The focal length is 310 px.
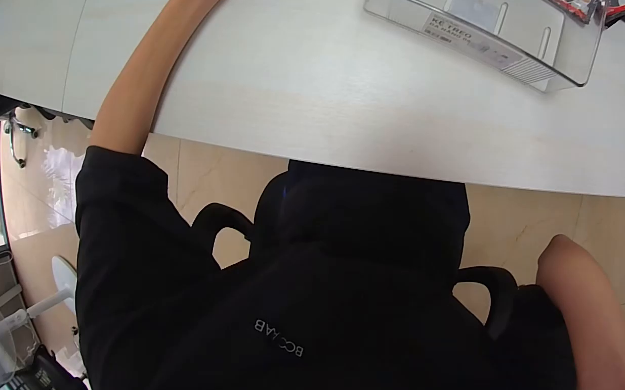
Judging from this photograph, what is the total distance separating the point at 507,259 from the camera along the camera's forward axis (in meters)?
0.930

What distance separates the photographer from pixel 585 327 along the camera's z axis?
0.484 ft

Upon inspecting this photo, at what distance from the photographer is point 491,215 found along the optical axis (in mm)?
982

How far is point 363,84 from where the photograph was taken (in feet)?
0.867

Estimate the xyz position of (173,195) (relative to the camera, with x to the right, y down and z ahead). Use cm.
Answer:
(-54.6, 2.6, 113.7)

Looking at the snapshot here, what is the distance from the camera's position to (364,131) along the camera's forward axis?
272 mm

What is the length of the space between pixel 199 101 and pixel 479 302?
583mm

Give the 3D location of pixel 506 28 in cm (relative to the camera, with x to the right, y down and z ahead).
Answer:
(18.4, -15.9, 22.6)

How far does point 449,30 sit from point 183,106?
26.5cm

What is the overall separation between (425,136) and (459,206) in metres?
0.312

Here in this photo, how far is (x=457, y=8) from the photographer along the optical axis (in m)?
0.232

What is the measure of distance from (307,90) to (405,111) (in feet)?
0.302

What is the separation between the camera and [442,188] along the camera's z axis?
48.4 centimetres

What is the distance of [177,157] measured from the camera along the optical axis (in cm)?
111.8

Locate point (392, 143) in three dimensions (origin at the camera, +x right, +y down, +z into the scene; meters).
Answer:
(0.071, -0.046, 0.270)

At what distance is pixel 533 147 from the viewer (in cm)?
24.8
